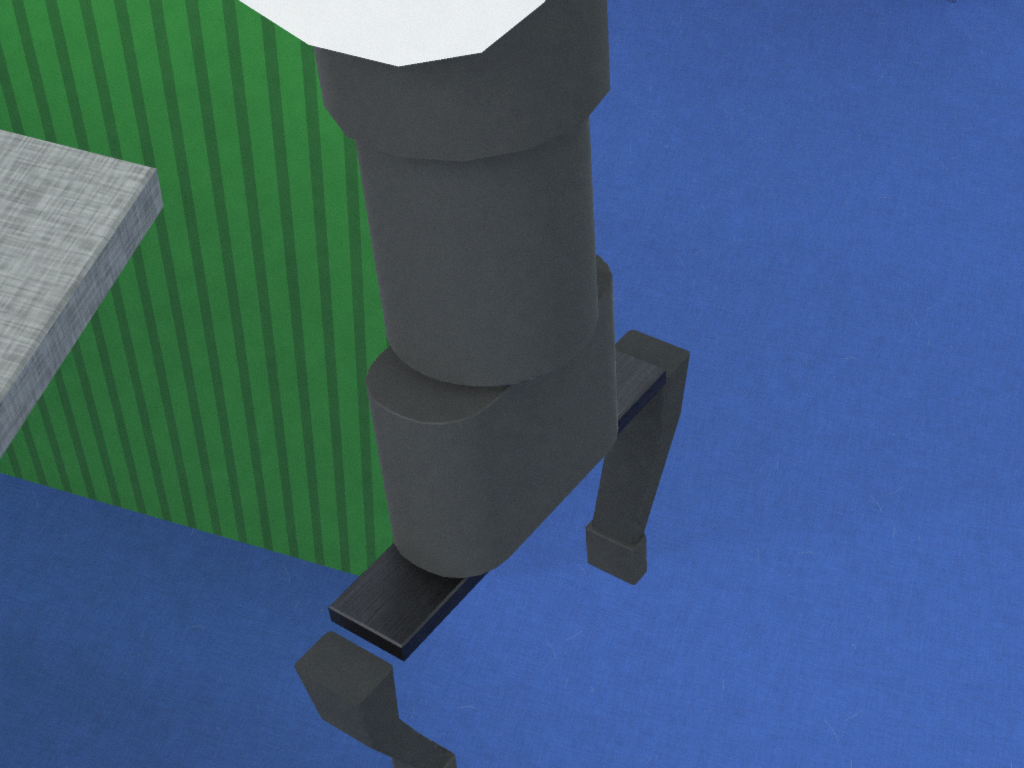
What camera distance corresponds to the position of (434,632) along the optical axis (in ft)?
5.339

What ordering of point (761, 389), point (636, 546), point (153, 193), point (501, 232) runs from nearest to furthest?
point (501, 232) < point (636, 546) < point (153, 193) < point (761, 389)

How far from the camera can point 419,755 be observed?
408 millimetres

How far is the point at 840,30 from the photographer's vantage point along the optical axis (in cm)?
228.5

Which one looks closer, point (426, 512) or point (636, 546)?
point (426, 512)

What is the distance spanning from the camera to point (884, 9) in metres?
2.321

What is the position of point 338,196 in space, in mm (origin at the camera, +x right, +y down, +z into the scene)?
(-136, -147, 1240)

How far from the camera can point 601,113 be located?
2149 millimetres

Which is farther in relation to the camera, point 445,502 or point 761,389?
point 761,389

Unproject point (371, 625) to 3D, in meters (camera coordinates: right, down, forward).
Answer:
(-0.034, 0.058, 0.378)

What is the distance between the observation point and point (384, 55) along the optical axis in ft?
0.948

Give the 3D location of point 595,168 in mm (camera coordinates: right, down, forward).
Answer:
(110, -283, 2080)

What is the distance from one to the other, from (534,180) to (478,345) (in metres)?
0.043

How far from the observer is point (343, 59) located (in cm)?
30.7

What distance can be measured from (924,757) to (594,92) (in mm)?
1369

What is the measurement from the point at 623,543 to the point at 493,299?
0.510 feet

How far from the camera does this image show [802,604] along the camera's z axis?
5.468 feet

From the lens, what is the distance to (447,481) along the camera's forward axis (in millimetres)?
365

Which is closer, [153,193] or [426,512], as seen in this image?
[426,512]

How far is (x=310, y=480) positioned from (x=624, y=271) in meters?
0.578

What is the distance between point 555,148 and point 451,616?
4.428ft

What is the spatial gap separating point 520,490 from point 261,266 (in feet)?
3.221

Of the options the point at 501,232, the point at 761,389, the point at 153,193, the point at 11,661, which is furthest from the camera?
the point at 761,389
